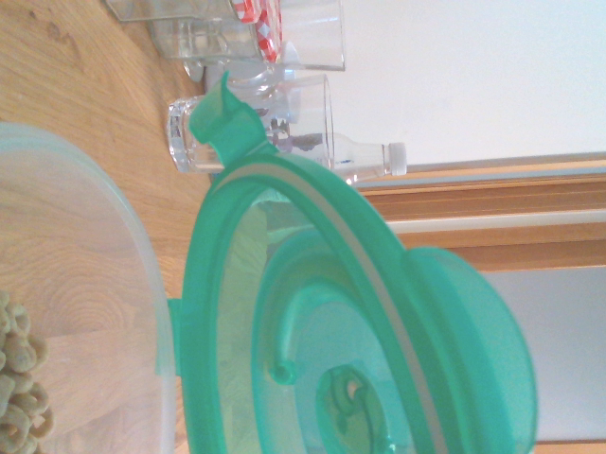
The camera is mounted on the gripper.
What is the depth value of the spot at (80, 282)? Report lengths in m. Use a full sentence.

The z-distance from the camera to the spot at (80, 282) is 0.321 m.

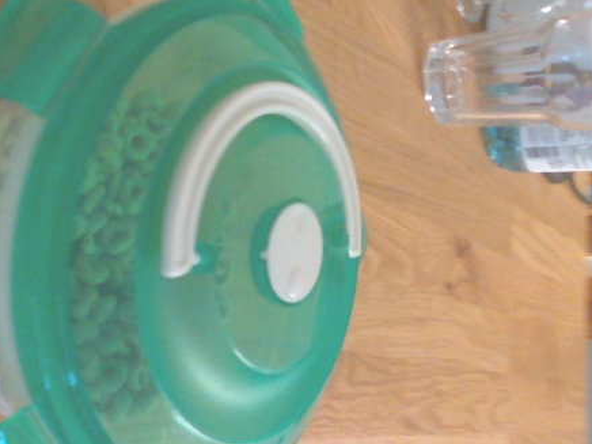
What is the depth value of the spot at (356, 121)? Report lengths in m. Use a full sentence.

The z-distance from the camera to the spot at (356, 121) is 0.525 m.

